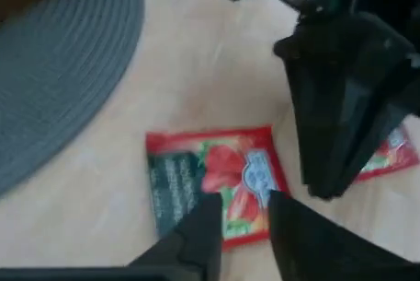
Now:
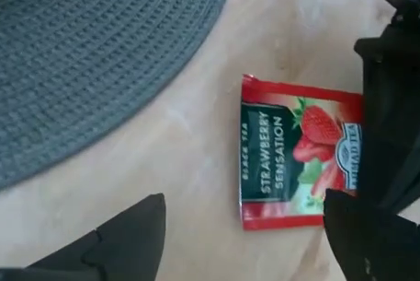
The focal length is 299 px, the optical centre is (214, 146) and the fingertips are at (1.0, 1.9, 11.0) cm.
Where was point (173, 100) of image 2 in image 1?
[87, 143]
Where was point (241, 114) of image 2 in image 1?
[148, 162]
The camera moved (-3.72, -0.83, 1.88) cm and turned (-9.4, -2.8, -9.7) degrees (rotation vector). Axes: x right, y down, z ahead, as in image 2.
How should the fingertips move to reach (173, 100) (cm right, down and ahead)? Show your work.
Same point in image 1: (87, 143)
Lens distortion: small
Corrected for the turn = (87, 143) rotated by (9.4, 2.8, 9.7) degrees = (108, 74)
Shift in x = 108 - 173 = -65 px
Pixels from centre = 108 - 214 = -106 px
Depth = (focal length * move right - pixels from centre * move ahead) / shift = (299 * (-3.72) - (-106) * 1.88) / (-65) = (-1112.28 - (-199.28)) / (-65) = -913 / (-65) = 14.0 cm
Right of the camera = (x - centre x) * depth / focal length = (173 - 214) * 14.0 / 299 = -1.9 cm
Down from the camera = (y - centre y) * depth / focal length = (100 - 146) * 14.0 / 299 = -2.2 cm
Offset = (right, down, depth) - fingertips = (-1.9, -2.2, 14.0) - (1.0, 1.9, 11.0) = (-2.9, -4.1, 3.0) cm
Between the fingers? no
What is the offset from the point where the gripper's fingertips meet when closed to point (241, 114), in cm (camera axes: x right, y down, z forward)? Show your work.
Same point in image 1: (148, 162)
Lens distortion: small
Corrected for the turn = (148, 162) rotated by (9.4, 2.8, 9.7) degrees = (165, 103)
Shift in x = 165 - 241 = -76 px
Pixels from centre = 165 - 214 = -49 px
Depth = (focal length * move right - pixels from centre * move ahead) / shift = (299 * (-3.72) - (-49) * 1.88) / (-76) = (-1112.28 - (-92.12)) / (-76) = -1020.16 / (-76) = 13.4 cm
Right of the camera = (x - centre x) * depth / focal length = (241 - 214) * 13.4 / 299 = 1.2 cm
Down from the camera = (y - centre y) * depth / focal length = (114 - 146) * 13.4 / 299 = -1.4 cm
Offset = (right, down, depth) - fingertips = (1.2, -1.4, 13.4) - (1.0, 1.9, 11.0) = (0.2, -3.3, 2.4) cm
Between the fingers? no
